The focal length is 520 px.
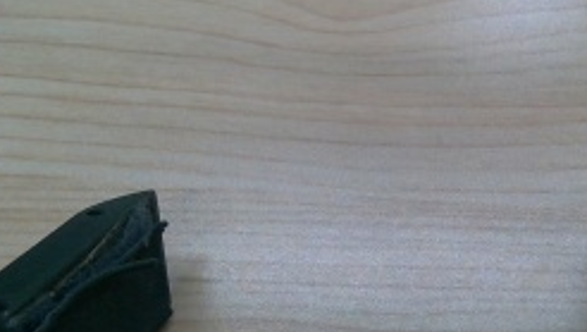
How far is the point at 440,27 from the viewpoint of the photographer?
12.5 cm

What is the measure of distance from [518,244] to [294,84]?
61 millimetres

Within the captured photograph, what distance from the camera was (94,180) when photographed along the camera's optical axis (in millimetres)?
116

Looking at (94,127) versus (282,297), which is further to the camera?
(94,127)

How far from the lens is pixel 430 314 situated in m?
0.092

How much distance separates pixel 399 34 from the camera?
0.412 feet

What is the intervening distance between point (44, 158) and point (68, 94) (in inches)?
0.67

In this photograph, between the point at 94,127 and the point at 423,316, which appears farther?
the point at 94,127

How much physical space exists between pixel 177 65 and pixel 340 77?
39 millimetres

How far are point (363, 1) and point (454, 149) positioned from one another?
0.155 feet

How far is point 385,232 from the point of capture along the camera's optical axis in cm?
10.1

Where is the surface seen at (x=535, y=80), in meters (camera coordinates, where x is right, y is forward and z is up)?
(0.056, 0.115, 0.020)

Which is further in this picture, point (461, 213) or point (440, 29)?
point (440, 29)

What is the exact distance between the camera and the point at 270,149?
0.375 ft

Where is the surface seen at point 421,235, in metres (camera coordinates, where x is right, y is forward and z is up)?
(0.025, 0.100, -0.014)

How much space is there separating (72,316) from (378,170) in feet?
0.211

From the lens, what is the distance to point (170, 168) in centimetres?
11.5

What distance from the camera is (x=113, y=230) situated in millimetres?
76

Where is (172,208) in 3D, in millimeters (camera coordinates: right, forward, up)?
(-24, 110, -9)

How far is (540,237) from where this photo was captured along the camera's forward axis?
97 millimetres
